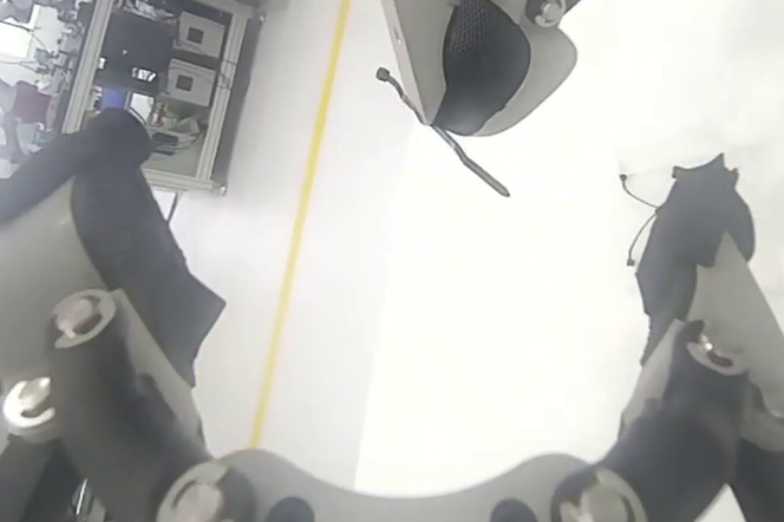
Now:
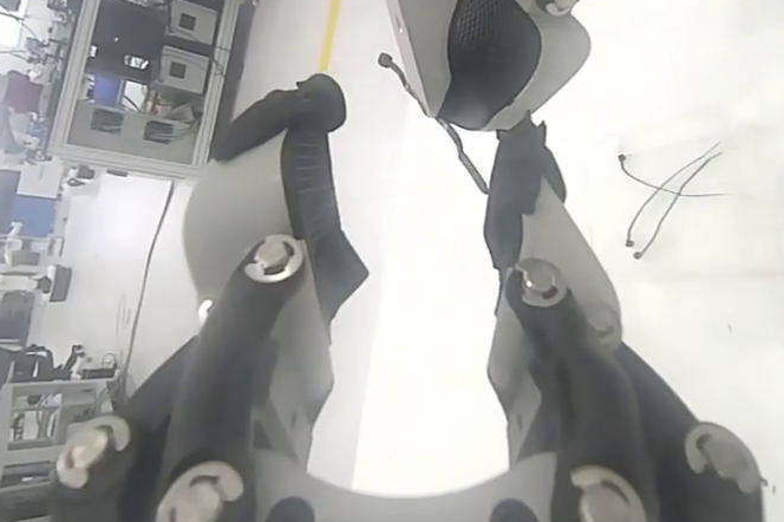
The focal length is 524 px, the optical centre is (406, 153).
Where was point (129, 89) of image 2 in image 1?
[135, 101]
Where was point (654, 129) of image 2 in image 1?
[651, 143]
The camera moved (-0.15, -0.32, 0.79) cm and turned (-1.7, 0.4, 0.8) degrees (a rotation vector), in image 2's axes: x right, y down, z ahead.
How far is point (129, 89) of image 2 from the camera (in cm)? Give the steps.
In image 1: (135, 101)
Lens distortion: small
Corrected for the turn = (135, 101) rotated by (1.7, -0.4, -0.8) degrees = (129, 89)
Parallax in x = 129 − 129 = 0 px, too small to triangulate
Estimated depth ≈ 314.2 cm
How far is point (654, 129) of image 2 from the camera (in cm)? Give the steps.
In image 1: (651, 143)
Lens distortion: small
Corrected for the turn = (651, 143) rotated by (1.7, -0.4, -0.8) degrees = (647, 124)
Parallax in x = 647 − 654 = -7 px, too small to triangulate
Estimated depth ≈ 37.3 cm
